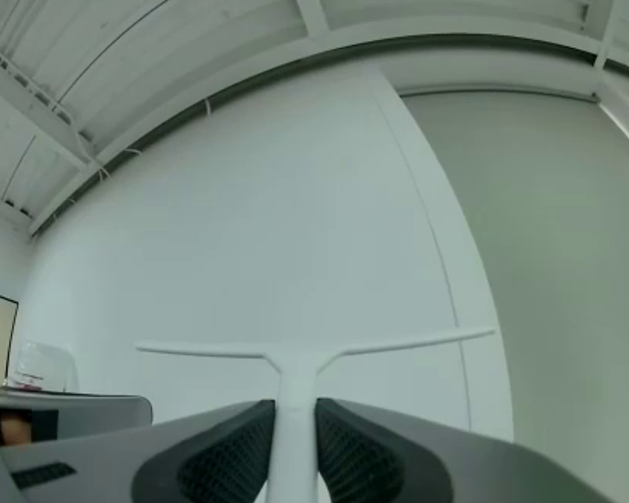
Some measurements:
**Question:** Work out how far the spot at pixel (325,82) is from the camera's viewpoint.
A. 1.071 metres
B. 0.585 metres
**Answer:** A

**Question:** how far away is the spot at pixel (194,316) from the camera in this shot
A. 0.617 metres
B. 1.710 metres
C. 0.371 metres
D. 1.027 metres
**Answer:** A

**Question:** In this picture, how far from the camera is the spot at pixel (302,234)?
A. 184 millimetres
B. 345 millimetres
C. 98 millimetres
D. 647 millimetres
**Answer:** D

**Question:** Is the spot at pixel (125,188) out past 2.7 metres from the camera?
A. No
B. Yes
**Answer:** A

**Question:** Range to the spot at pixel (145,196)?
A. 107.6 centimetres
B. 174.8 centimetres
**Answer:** A

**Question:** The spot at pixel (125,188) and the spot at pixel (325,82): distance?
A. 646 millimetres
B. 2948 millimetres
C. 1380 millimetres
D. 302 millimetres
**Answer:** C

